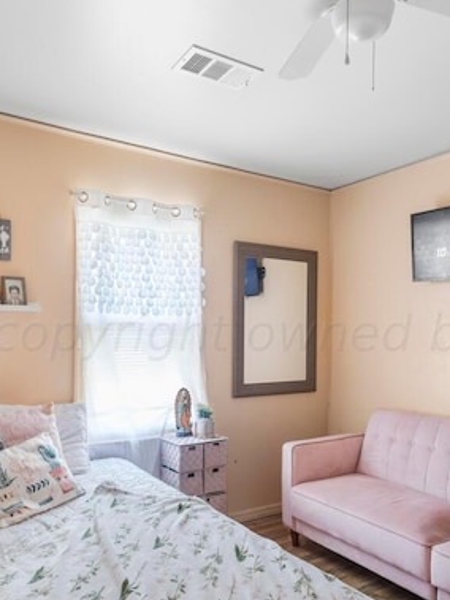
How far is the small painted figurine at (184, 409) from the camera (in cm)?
326.8
